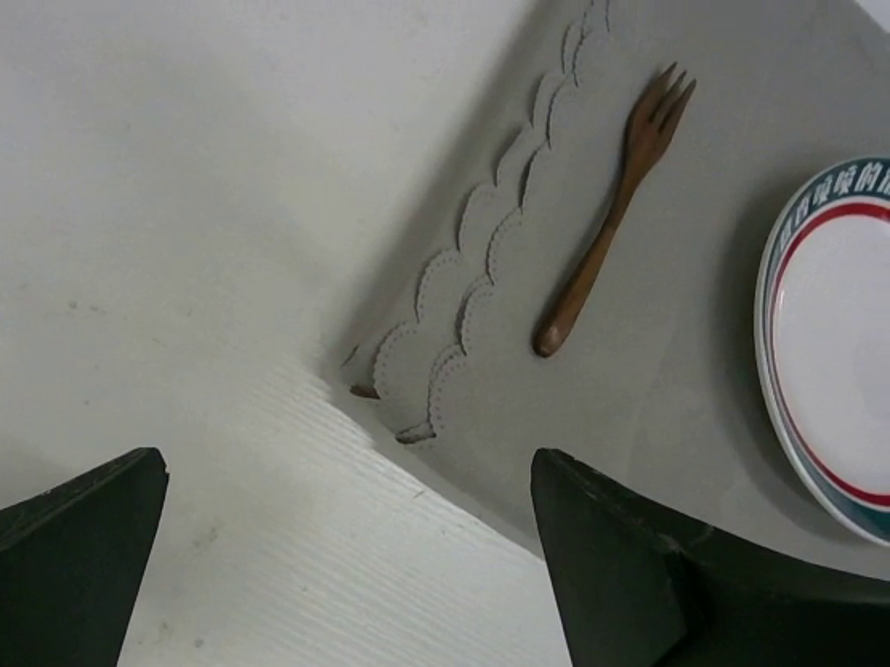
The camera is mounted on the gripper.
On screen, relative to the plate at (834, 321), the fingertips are lower.
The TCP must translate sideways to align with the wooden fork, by 11.0 cm right.
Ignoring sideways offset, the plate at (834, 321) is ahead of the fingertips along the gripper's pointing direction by 15.0 cm.
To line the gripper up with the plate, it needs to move 24.2 cm right.
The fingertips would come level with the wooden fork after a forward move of 15.8 cm.
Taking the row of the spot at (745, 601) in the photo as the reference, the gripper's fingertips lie above it.
